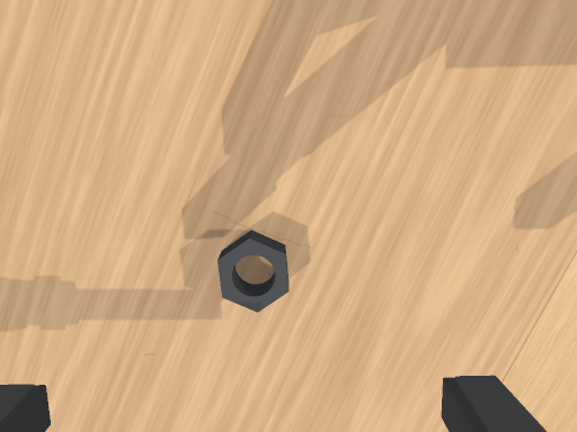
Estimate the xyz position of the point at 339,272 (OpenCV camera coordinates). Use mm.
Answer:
(16, 17, 149)

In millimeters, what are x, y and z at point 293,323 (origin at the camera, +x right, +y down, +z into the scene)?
(2, 34, 152)

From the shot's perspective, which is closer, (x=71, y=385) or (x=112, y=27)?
(x=112, y=27)

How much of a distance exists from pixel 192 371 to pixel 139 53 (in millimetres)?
97

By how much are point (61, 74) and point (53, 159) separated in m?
0.02

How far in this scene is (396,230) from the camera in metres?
0.15

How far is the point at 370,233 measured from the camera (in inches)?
5.77

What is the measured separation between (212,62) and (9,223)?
7.6 centimetres

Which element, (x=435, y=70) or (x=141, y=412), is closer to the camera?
(x=435, y=70)

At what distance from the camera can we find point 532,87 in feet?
0.45

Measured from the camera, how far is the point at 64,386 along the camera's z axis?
156 mm

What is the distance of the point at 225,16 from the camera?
0.437 ft

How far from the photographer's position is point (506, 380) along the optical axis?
3.214 feet

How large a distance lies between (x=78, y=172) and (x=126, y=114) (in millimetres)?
22

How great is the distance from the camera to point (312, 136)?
140 mm

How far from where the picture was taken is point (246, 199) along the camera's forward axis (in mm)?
144
